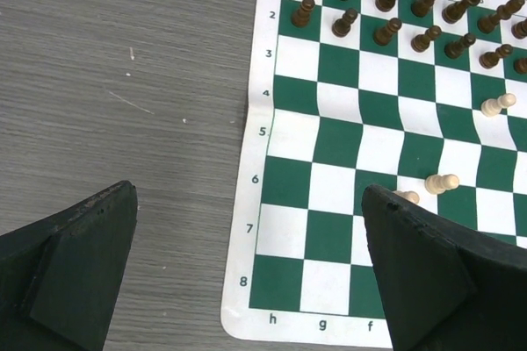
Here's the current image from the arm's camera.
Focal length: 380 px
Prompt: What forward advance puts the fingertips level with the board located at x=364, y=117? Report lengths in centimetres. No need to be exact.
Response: 14 centimetres

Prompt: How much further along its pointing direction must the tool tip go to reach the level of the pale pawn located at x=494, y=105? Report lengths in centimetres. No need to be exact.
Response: 16 centimetres

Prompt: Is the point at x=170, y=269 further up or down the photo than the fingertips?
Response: down

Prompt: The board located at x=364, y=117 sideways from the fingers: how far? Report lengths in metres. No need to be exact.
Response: right 0.09 metres

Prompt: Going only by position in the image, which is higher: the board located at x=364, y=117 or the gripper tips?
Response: the board located at x=364, y=117

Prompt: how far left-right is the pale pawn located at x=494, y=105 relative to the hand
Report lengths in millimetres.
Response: right 216 millimetres

